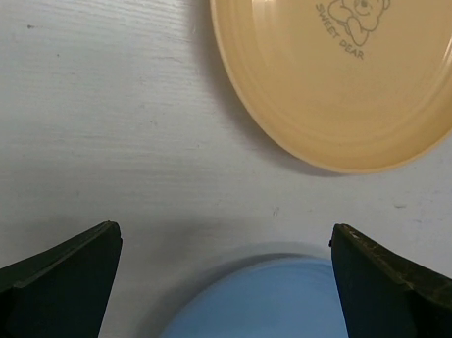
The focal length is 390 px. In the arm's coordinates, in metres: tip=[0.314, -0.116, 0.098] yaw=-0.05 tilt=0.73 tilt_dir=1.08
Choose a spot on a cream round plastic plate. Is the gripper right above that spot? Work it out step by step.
Cream round plastic plate: pixel (359, 53)
Where the gripper would land: (178, 184)
Offset right in the image ≈ 0.115 m
Offset up in the image ≈ 0.077 m
Image right, in the arm's axes = (cos(yaw), sin(yaw)) = (cos(-0.05), sin(-0.05)) = (0.999, -0.050)
Image up, in the arm's axes = (-sin(yaw), cos(yaw)) = (0.050, 0.999)
Move = offset right × image right + offset up × image up = 0.115 × (0.999, -0.050) + 0.077 × (0.050, 0.999) = (0.119, 0.071) m
New position = tip + move = (0.314, -0.116) + (0.119, 0.071) = (0.433, -0.045) m
Distance to move = √(0.119² + 0.071²) = 0.139 m
Lined up (within 0.02 m)? 0.139 ≥ 0.02, so no
